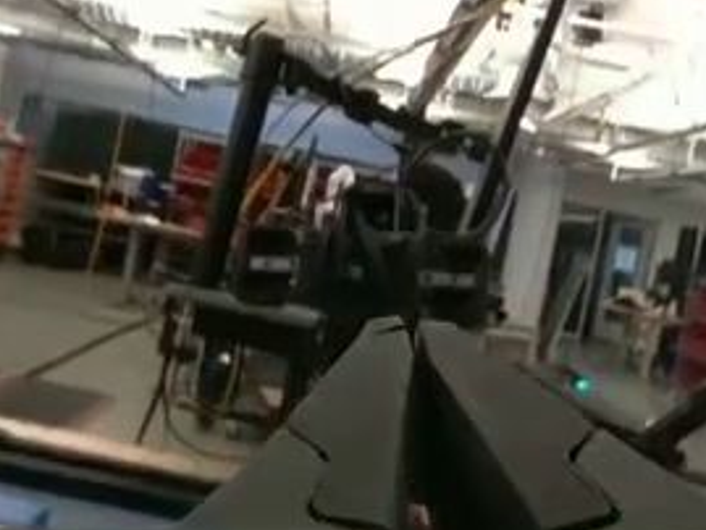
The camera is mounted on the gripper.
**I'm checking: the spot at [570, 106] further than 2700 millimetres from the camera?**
yes

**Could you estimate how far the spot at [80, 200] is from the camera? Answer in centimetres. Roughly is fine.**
481 centimetres

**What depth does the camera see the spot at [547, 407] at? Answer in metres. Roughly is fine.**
0.08 metres

